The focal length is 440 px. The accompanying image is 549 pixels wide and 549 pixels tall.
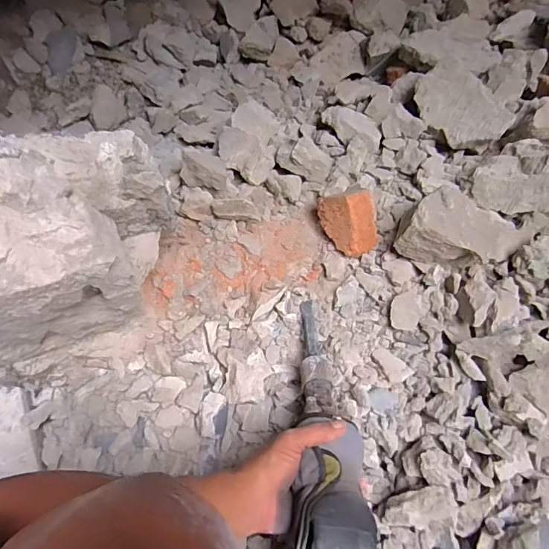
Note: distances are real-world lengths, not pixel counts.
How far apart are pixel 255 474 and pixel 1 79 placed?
114.0cm

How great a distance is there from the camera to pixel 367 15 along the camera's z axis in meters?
1.046

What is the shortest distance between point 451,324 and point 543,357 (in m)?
0.136

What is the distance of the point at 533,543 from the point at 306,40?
1110 millimetres

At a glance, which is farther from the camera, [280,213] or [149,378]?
[280,213]

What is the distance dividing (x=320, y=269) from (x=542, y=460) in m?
0.415

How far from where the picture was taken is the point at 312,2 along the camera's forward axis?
112.7 centimetres

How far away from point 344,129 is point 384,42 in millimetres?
355

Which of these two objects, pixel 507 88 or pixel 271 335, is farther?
pixel 507 88

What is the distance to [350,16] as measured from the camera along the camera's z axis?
107.6 cm

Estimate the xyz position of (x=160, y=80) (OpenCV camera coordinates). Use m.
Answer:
(-0.263, -0.447, 1.003)

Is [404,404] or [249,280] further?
[249,280]

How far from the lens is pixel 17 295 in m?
0.440

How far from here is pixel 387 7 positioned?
3.582 feet

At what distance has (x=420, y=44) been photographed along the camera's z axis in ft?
2.962

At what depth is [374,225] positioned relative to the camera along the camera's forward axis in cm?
71.3

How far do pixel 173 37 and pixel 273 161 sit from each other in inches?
20.52

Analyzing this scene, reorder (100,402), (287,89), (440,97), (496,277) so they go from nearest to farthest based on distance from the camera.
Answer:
(100,402), (496,277), (440,97), (287,89)

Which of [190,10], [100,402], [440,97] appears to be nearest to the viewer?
[100,402]

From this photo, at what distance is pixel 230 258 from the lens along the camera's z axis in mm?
723

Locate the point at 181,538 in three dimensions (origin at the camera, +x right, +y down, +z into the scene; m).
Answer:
(-0.038, 0.109, 0.180)

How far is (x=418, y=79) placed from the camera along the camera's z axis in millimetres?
859

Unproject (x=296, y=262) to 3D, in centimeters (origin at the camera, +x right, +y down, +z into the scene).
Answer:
(3.7, -1.9, 73.2)
